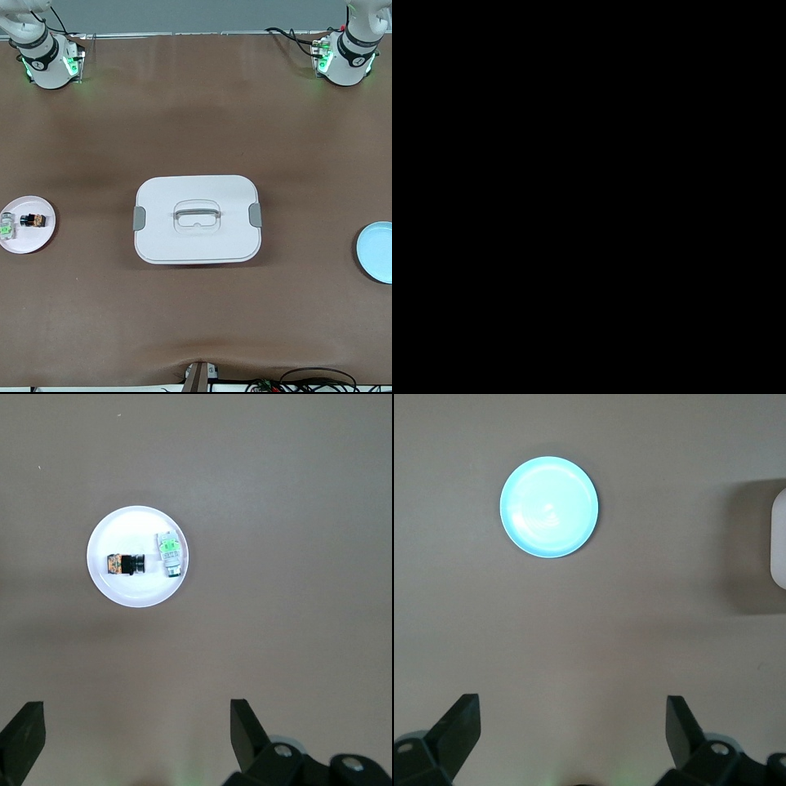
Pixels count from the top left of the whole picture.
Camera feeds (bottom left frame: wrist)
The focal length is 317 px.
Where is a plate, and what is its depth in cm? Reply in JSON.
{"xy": [135, 592], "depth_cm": 60.0}
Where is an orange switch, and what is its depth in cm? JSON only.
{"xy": [124, 564], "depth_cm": 56.2}
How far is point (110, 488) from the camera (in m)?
0.566
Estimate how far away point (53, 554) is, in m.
0.587
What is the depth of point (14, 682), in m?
0.633
